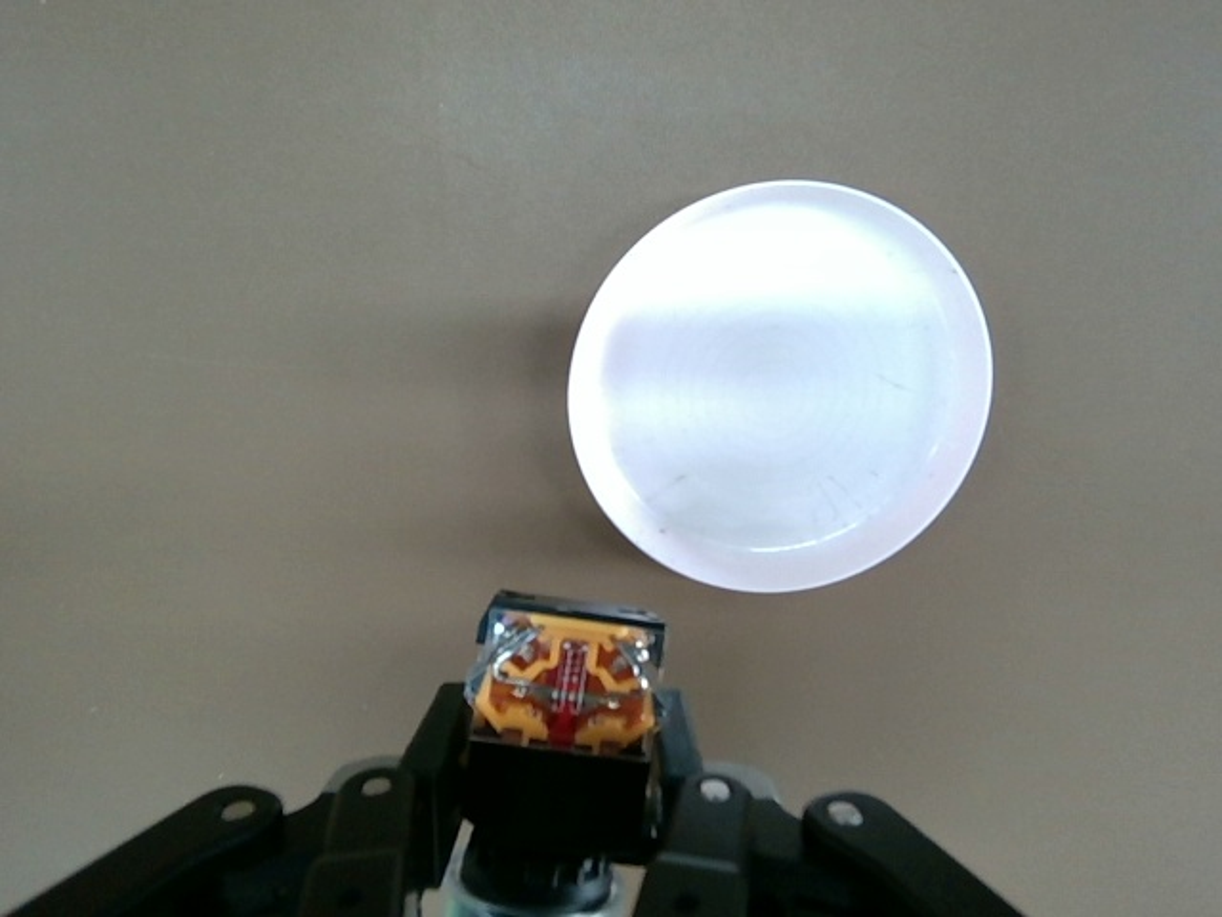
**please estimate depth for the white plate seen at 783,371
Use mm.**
Depth: 338 millimetres.

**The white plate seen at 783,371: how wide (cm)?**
Around 18.4 centimetres, I'd say.

